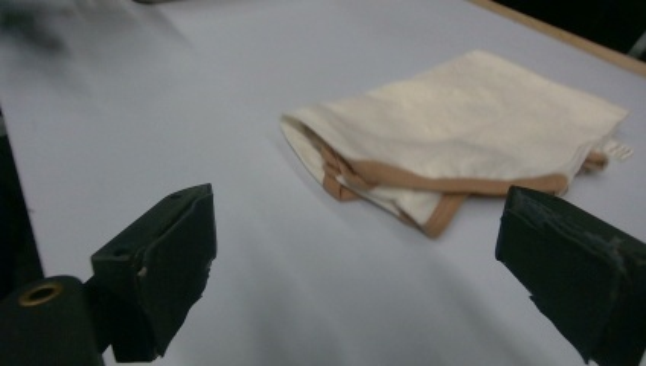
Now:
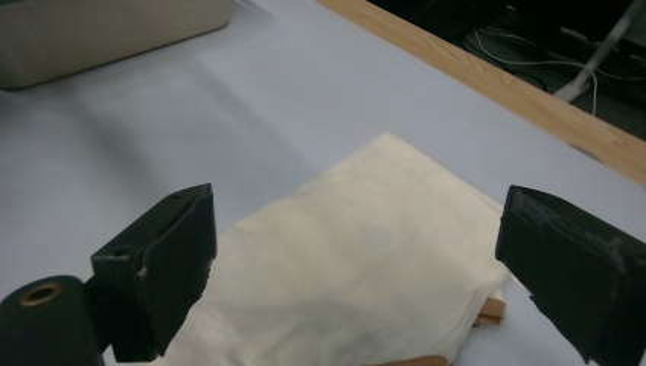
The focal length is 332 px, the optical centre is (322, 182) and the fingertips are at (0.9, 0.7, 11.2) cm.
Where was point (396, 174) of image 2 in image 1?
[491, 75]
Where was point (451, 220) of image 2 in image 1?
[546, 106]
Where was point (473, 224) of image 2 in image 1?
[566, 110]
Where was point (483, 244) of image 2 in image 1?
[577, 121]
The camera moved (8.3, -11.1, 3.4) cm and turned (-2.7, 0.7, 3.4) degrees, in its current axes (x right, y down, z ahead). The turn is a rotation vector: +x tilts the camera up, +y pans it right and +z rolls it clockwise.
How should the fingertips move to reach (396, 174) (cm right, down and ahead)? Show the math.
In image 1: (491, 75)
Lens distortion: small
Corrected for the turn = (491, 75) rotated by (2.7, -0.7, -3.4) degrees = (482, 48)
Shift in y = 48 - 174 = -126 px
Pixels from centre = 48 - 182 = -134 px
Depth = (focal length · move down - pixels from centre · move ahead) / shift = (332 · (-11.1) - (-134) · 3.4) / (-126) = (-3685.2 - (-455.6)) / (-126) = -3229.6 / (-126) = 25.6 cm
Right of the camera = (x - centre x) · depth / focal length = (396 - 322) · 25.6 / 332 = 5.7 cm
Down from the camera = (y - centre y) · depth / focal length = (174 - 182) · 25.6 / 332 = -0.6 cm
From the fingertips = (right, down, depth) - fingertips = (5.7, -0.6, 25.6) - (0.9, 0.7, 11.2) = (4.8, -1.3, 14.4) cm
Between the fingers? no
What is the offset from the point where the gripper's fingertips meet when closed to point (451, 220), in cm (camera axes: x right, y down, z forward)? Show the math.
In image 1: (546, 106)
Lens distortion: small
Corrected for the turn = (546, 106) rotated by (2.7, -0.7, -3.4) degrees = (538, 77)
Shift in y = 77 - 220 = -143 px
Pixels from centre = 77 - 182 = -105 px
Depth = (focal length · move down - pixels from centre · move ahead) / shift = (332 · (-11.1) - (-105) · 3.4) / (-143) = (-3685.2 - (-357)) / (-143) = -3328.2 / (-143) = 23.3 cm
Right of the camera = (x - centre x) · depth / focal length = (451 - 322) · 23.3 / 332 = 9.1 cm
Down from the camera = (y - centre y) · depth / focal length = (220 - 182) · 23.3 / 332 = 2.7 cm
From the fingertips = (right, down, depth) - fingertips = (9.1, 2.7, 23.3) - (0.9, 0.7, 11.2) = (8.2, 2.0, 12.1) cm
Between the fingers? no
